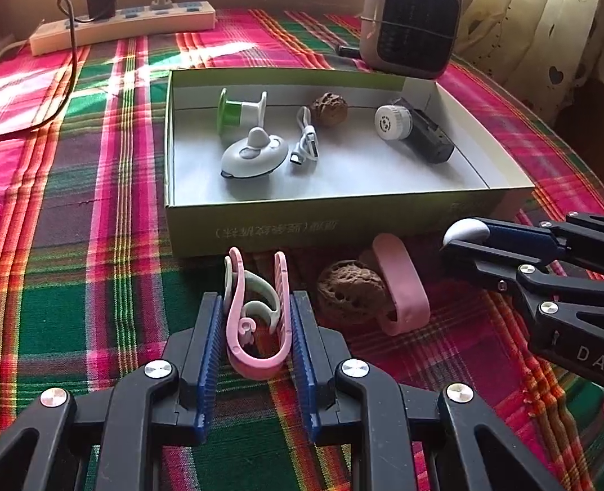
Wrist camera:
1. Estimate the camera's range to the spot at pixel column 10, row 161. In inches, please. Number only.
7.1
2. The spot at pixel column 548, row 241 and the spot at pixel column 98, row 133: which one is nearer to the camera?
spot at pixel column 548, row 241
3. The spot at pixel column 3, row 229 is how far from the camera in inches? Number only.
5.8
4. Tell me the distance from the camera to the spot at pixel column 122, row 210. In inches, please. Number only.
6.9
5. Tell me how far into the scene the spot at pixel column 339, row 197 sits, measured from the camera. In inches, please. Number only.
6.1
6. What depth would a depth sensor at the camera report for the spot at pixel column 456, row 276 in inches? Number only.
6.3
